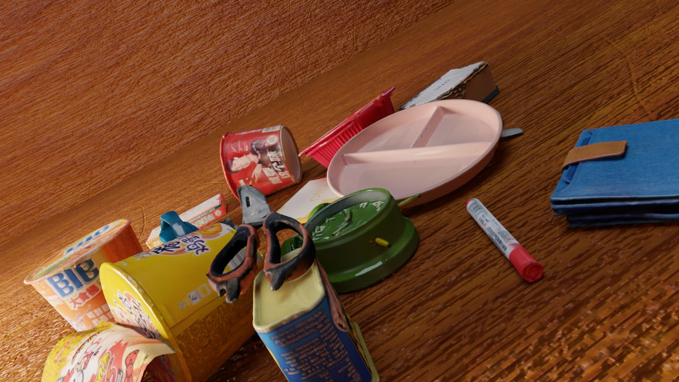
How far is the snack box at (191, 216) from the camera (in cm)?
94.3
